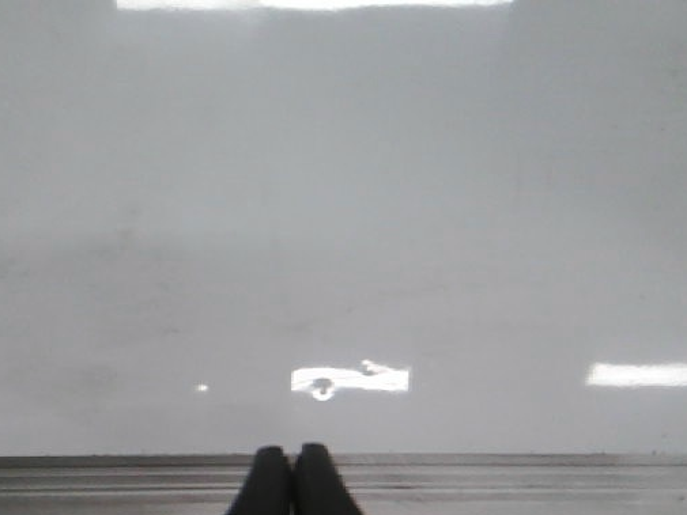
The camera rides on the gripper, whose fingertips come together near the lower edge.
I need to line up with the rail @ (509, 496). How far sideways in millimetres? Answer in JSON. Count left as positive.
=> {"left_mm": -56}
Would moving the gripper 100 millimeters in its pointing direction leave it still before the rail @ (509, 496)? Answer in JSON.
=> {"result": false}
